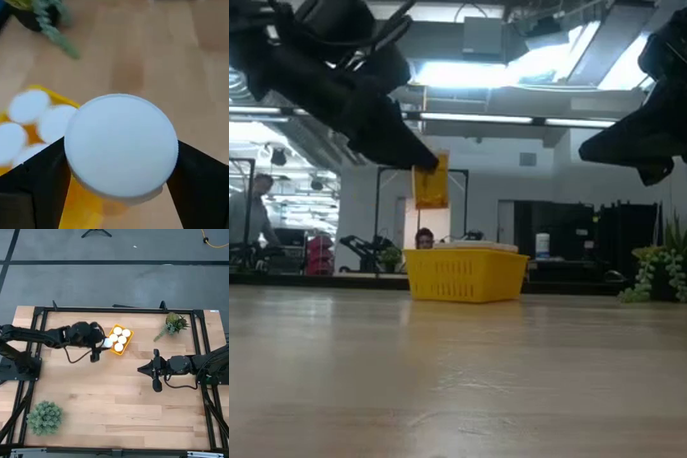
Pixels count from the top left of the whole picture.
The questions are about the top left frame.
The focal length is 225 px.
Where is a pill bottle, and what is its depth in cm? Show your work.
Position in the image: (120, 149)
Endpoints: (69, 121), (172, 172)
Span in pixels = sqrt((172 - 69)^2 + (172 - 121)^2) = 115 px
Real span: about 4.3 cm
Distance = focal length * real span / span in pixels = 225 * 4.3 / 115 = 8.4 cm
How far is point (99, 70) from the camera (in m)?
0.346
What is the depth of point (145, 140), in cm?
8.6
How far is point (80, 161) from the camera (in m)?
0.081
